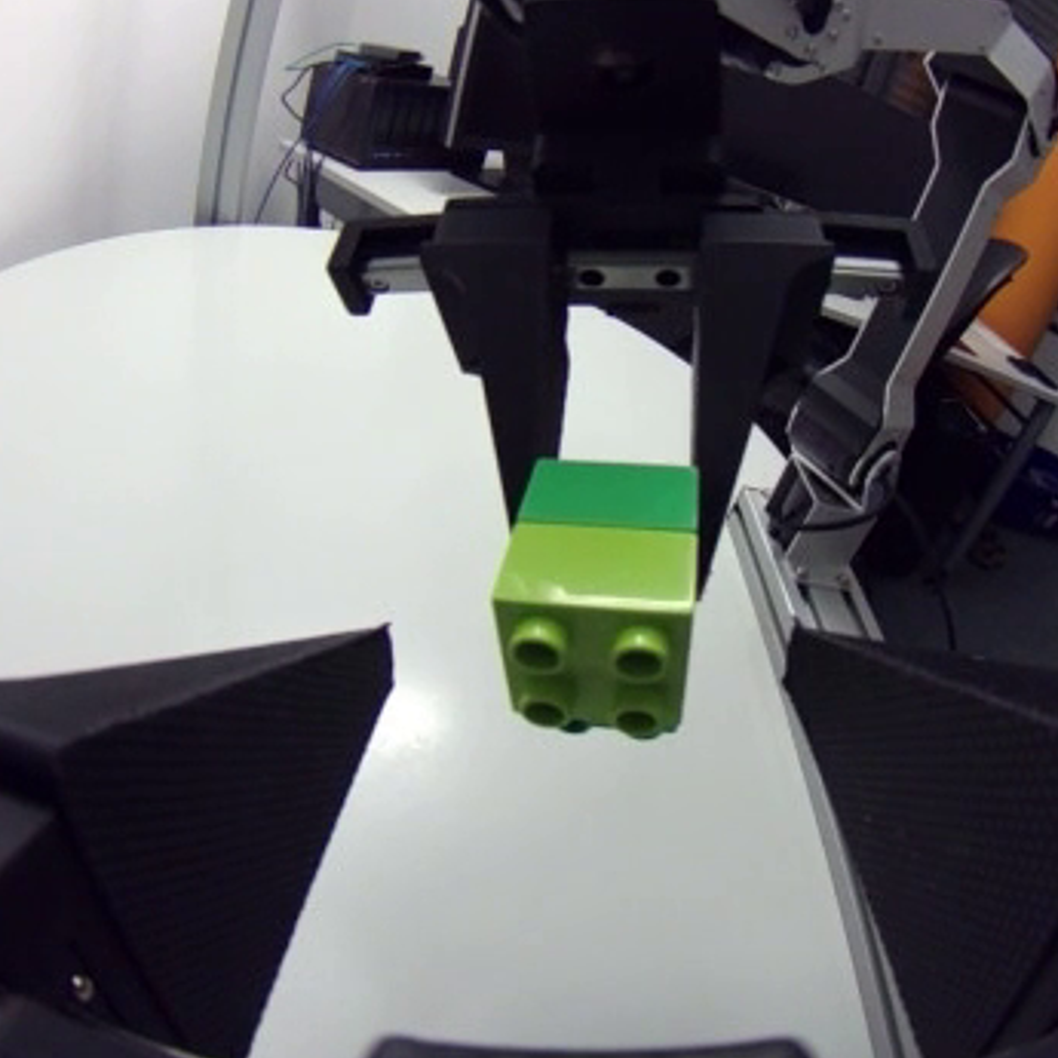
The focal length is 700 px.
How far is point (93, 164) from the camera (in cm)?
78.2
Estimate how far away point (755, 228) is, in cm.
15.3
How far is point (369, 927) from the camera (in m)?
0.248
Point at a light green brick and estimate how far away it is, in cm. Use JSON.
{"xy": [593, 621], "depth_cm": 10.3}
